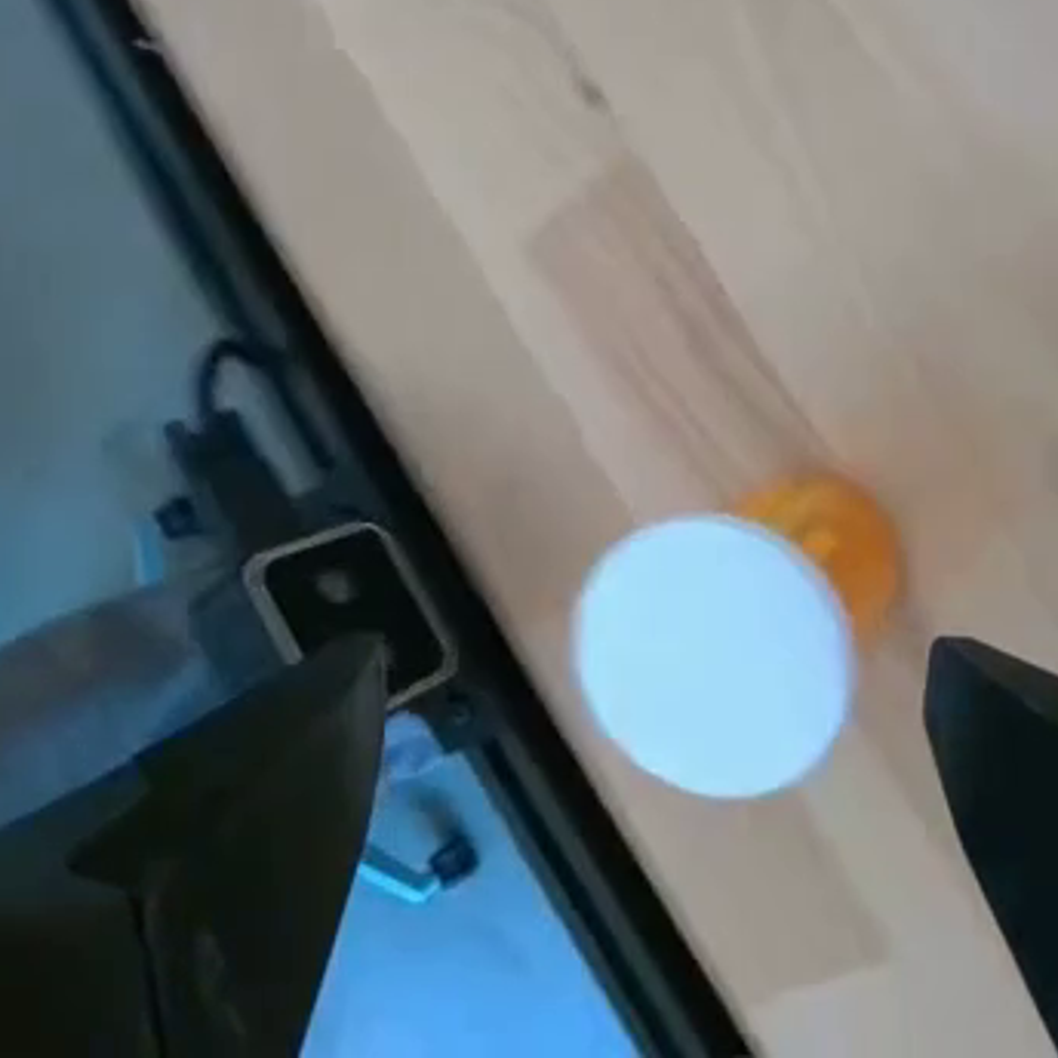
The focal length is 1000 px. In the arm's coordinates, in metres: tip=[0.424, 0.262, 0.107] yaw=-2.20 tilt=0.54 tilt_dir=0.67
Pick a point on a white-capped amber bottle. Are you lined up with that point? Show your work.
White-capped amber bottle: at (718, 644)
Where the gripper would land: (815, 566)
Error right in the picture ≈ -0.014 m
Error up in the picture ≈ -0.014 m
Picture right, in the arm's axes = (cos(yaw), sin(yaw)) = (cos(-2.20), sin(-2.20)) = (-0.589, -0.808)
Picture up, in the arm's axes = (-sin(yaw), cos(yaw)) = (0.808, -0.589)
Move = error right × picture right + error up × picture up = -0.014 × (-0.589, -0.808) + (-0.014) × (0.808, -0.589) = (-0.003, 0.020) m
Target = tip + move = (0.424, 0.262) + (-0.003, 0.020) = (0.421, 0.282) m
Distance to move = √((-0.003)² + 0.020²) = 0.02022 m
Lined up (within 0.02 m)? 0.02022 ≥ 0.02, so no
